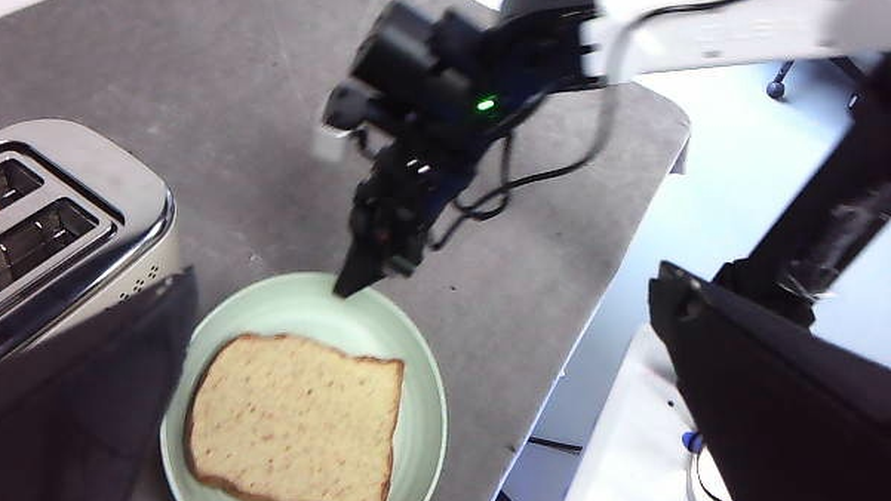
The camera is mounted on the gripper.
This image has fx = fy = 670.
<question>How far does the hand need to go straight ahead to be even with the plate at 424,389?</question>
<answer>32.2 cm</answer>
<question>For a straight-on approach to the plate at 424,389, what lateral and vertical repositioning does the gripper need first?</question>
<answer>left by 0.2 cm, down by 29.5 cm</answer>
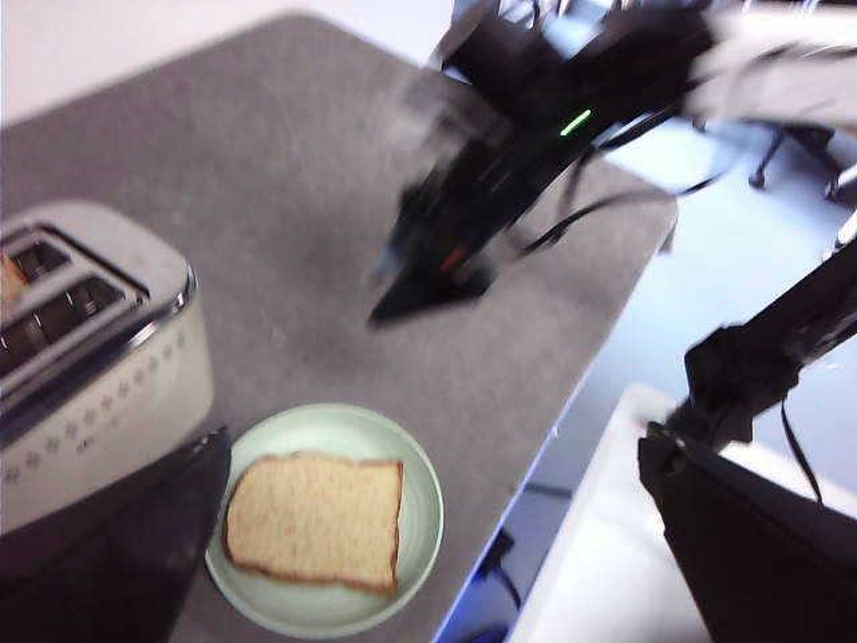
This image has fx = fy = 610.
<question>How far does the hand need to go straight ahead to be even with the plate at 422,481?</question>
<answer>35.9 cm</answer>
<question>For a straight-on approach to the plate at 422,481, what lateral and vertical repositioning does the gripper need first?</question>
<answer>left by 1.5 cm, down by 26.2 cm</answer>
